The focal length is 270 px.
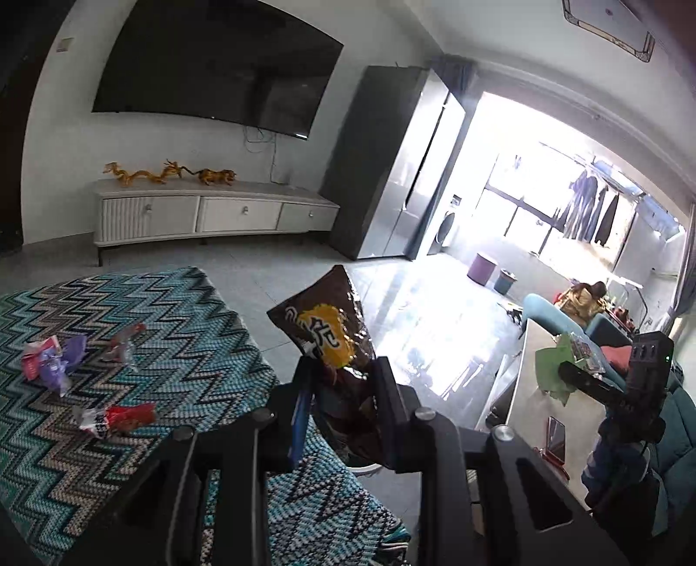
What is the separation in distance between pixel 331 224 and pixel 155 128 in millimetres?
1609

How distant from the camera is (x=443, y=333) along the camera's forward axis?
171.1 centimetres

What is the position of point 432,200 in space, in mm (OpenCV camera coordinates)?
(938, -980, 2617)

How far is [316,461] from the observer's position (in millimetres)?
267

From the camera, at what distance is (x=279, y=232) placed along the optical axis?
1.900 m

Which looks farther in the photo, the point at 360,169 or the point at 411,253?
the point at 411,253

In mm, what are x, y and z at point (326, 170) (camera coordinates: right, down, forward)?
(-166, -1107, 2244)

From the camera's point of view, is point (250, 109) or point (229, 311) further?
point (250, 109)

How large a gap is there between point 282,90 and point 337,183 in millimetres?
979

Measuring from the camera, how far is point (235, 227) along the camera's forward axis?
159.6 centimetres

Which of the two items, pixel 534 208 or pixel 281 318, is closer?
pixel 281 318

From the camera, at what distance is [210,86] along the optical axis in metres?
1.078

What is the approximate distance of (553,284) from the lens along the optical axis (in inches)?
117.21

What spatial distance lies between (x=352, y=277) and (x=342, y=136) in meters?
1.284

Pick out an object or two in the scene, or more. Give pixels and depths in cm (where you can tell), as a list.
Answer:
- pale table [535,405]: 59.3 cm
- low white TV cabinet [209,211]: 138.9 cm
- phone [556,438]
- wall TV [217,65]
- zigzag rug [182,348]: 33.6 cm
- grey fridge [391,165]: 184.2 cm

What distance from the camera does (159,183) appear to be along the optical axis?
1.145 metres

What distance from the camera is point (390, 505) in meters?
0.624

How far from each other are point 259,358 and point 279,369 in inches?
25.56
